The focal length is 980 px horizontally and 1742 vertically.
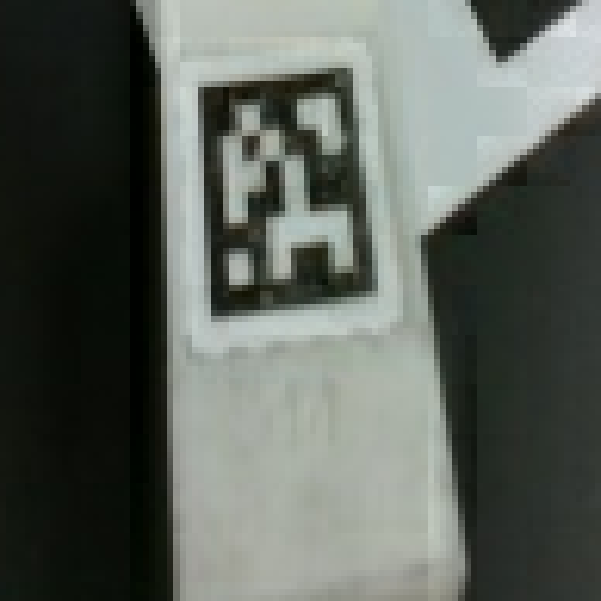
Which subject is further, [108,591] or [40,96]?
[40,96]

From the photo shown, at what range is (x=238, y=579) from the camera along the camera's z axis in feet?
0.32

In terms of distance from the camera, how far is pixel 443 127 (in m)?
0.16

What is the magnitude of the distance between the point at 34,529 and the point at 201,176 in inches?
1.69

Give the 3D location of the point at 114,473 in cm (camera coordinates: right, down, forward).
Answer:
(-2.6, 1.3, 13.9)

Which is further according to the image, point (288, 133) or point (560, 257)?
point (560, 257)

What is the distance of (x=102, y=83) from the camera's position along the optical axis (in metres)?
0.16

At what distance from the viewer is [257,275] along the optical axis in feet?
0.35

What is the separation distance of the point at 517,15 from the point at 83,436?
8.4 centimetres

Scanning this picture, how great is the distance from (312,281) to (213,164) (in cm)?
1.4

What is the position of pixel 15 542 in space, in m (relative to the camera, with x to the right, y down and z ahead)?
(-0.038, 0.018, 0.135)

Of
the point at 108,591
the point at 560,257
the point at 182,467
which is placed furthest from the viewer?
the point at 560,257

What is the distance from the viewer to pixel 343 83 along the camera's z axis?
117mm

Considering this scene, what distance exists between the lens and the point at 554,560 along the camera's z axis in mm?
138

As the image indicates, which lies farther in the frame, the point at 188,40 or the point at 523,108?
the point at 523,108

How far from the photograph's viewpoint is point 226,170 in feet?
0.37

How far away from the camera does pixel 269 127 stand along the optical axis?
11.4 centimetres

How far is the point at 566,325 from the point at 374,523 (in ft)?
0.20

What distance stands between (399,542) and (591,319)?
2.48 inches

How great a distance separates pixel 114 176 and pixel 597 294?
3.01 inches

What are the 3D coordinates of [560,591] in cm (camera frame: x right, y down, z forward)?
(3.6, 2.3, 13.7)

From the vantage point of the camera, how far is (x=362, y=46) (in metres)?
0.12

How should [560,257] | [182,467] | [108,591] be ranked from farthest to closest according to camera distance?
[560,257], [108,591], [182,467]
